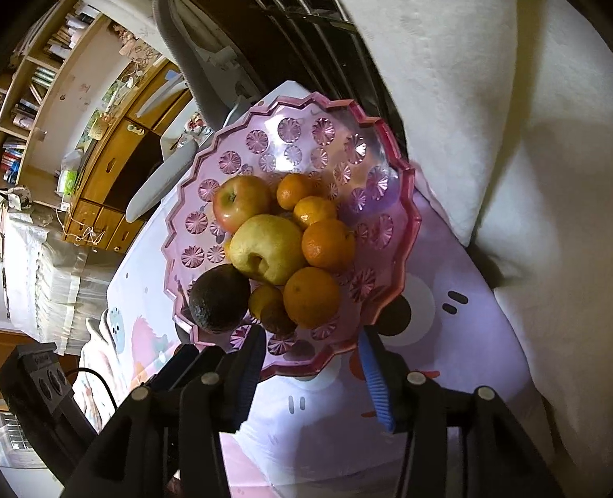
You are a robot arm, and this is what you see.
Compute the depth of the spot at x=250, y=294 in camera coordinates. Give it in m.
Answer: 0.221 m
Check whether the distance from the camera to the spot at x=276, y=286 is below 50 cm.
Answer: yes
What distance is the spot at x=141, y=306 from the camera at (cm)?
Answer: 39.3 cm
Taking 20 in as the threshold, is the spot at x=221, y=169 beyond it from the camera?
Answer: no
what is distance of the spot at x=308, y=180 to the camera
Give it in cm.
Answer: 24.1 cm
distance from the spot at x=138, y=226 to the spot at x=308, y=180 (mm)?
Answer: 1422 mm
